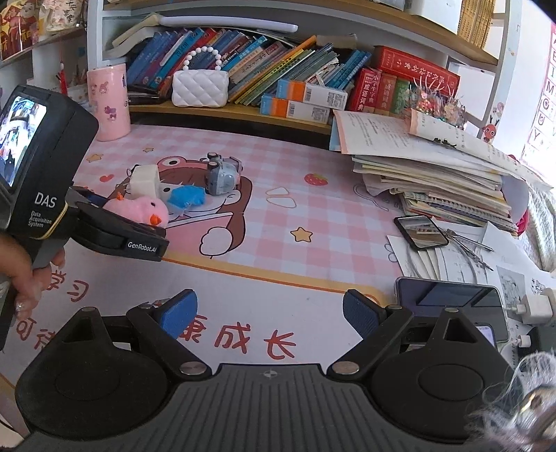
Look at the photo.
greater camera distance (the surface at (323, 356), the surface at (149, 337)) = the surface at (323, 356)
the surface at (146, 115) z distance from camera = 54.7 cm
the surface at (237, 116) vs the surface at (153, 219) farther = the surface at (237, 116)
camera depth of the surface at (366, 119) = 38.5 cm
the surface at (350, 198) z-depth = 37.3 cm
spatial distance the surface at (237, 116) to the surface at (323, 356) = 48.7 cm
